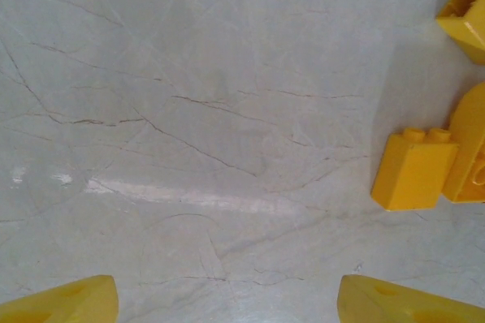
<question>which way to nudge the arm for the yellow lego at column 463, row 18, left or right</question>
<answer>Right.</answer>
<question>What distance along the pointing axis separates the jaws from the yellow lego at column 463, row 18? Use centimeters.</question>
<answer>8 centimeters.</answer>
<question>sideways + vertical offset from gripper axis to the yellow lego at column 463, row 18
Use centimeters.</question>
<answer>10 centimeters to the right / 7 centimeters up.</answer>
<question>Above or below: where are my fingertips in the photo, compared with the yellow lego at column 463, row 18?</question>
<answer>Below.</answer>
